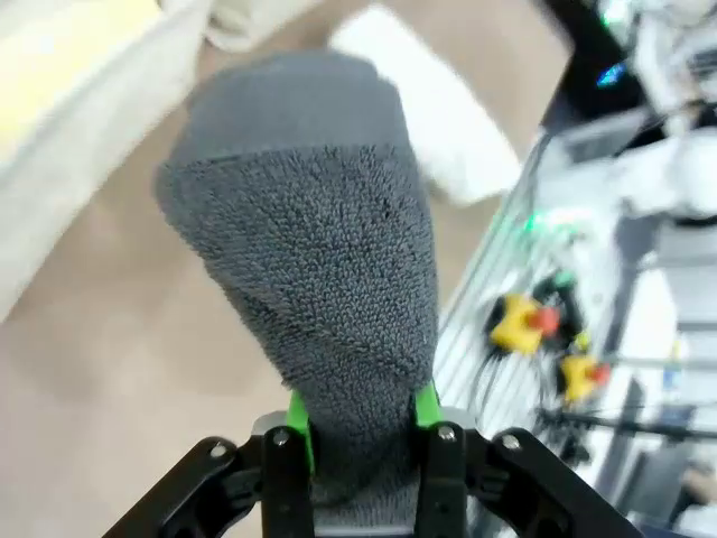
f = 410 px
Question: What's the camera depth reading for pixel (632, 488)? Round it. Say it as you would aloud.
Answer: seventy-seven centimetres

Question: distance pixel (329, 222) and pixel (590, 281)
Round it. Say it as you would aloud.
Answer: eighty-nine centimetres

Question: At what distance from the camera does pixel (510, 39) appear? Round it. Say it as you would aloud.
Answer: fifty-three centimetres

Question: I want to know how far pixel (590, 281) is from the camera. Round it. Say it as you would aloud.
Answer: eighty-one centimetres

Question: Distance from camera: which is greater, pixel (388, 497) or pixel (329, 222)?
Answer: pixel (388, 497)

